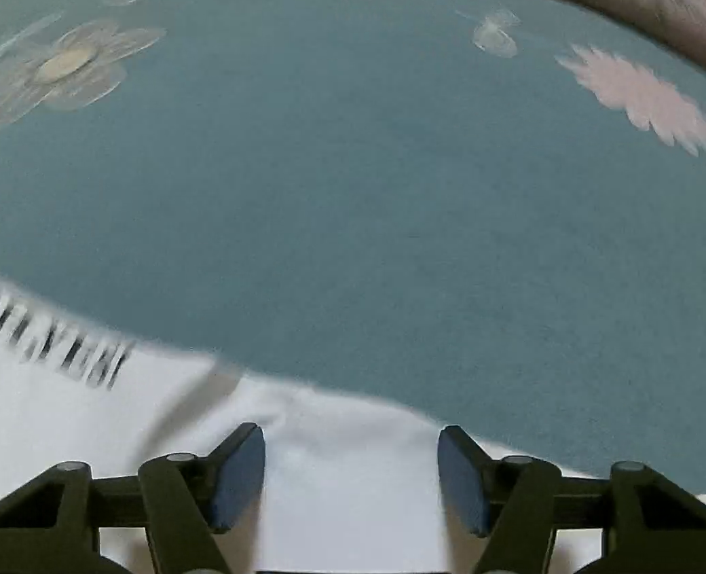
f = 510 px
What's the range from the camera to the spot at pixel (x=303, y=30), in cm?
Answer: 32.1 cm.
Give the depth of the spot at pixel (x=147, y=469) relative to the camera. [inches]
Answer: 3.5 in from the camera.
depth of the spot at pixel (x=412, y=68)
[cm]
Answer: Roughly 29.6 cm from the viewpoint.
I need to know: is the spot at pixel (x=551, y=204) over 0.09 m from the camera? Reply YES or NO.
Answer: YES
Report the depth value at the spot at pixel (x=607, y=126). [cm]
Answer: It's roughly 28.6 cm from the lens.
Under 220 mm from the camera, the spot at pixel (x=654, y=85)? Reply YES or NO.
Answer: NO
